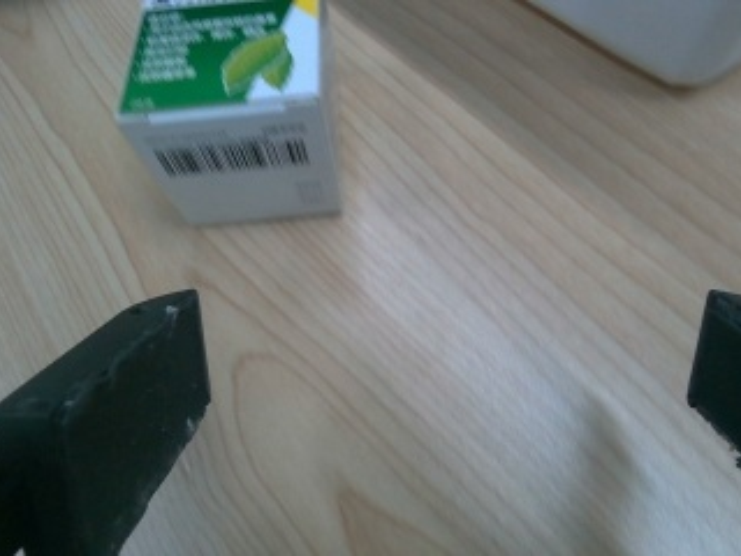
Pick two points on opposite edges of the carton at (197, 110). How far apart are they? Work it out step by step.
Real size ≈ 4.5 cm
Opposite edges: (116, 118), (317, 100)
Apparent size = √((317 − 116)² + (118 − 100)²) = 202 px
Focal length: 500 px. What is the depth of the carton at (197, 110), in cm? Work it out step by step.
Distance from the camera = focal length × real size ÷ apparent size = 500 × 4.5 ÷ 202 = 11.1 cm
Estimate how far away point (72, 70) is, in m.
0.189
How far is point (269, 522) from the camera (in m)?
0.113
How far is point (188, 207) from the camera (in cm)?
14.1
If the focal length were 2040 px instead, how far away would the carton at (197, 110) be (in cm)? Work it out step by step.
Distance from the camera = focal length × real size ÷ apparent size = 2040 × 4.5 ÷ 202 = 45.4 cm
